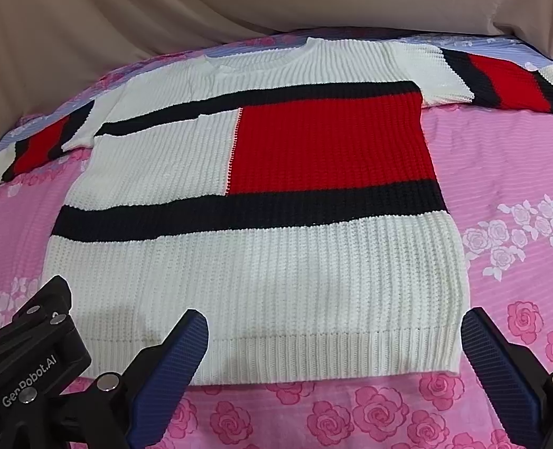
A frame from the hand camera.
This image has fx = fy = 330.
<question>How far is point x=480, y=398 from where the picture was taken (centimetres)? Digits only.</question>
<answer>18.0</answer>
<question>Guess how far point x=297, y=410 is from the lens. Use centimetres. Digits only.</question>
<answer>20.5</answer>
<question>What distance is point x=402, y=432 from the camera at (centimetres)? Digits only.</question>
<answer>18.0</answer>
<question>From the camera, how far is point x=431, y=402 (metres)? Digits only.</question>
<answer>0.188</answer>
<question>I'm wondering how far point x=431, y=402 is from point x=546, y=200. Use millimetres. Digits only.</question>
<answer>263</answer>
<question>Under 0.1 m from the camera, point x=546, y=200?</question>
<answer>No.</answer>
